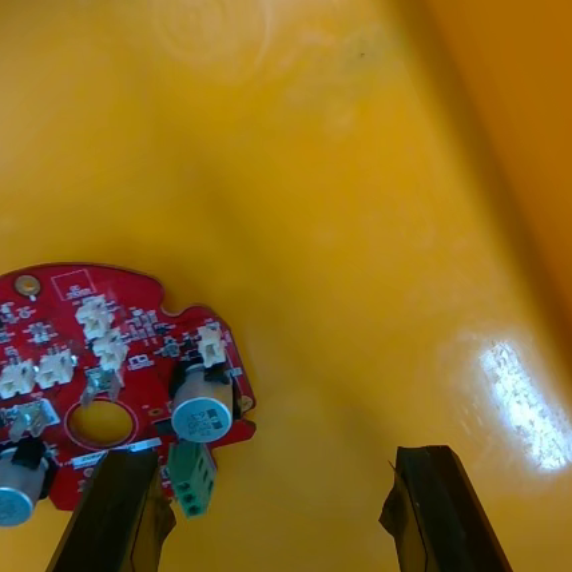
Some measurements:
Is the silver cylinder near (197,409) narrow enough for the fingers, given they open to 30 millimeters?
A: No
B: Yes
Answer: B
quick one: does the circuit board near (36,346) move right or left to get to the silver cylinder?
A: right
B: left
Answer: A
